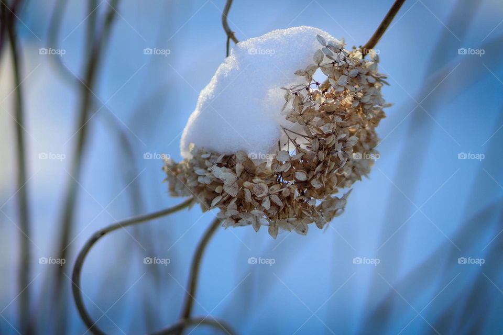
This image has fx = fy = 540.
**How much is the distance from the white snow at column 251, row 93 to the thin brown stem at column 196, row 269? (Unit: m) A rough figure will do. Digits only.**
0.13

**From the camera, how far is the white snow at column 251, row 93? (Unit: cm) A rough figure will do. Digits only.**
26

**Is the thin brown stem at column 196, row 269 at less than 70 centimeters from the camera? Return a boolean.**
True

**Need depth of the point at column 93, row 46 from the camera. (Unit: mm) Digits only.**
353

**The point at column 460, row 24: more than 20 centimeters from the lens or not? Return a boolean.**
True

